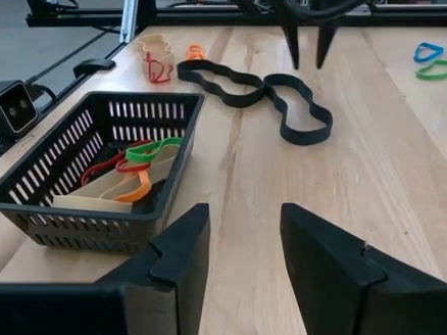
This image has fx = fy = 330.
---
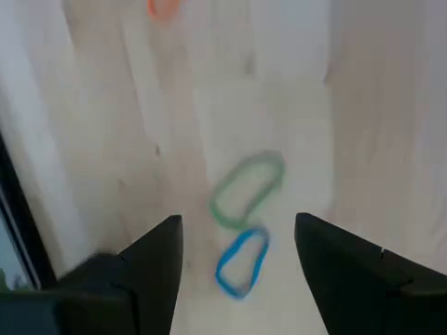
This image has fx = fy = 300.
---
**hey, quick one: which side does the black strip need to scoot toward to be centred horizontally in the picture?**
Right

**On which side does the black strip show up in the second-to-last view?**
Right

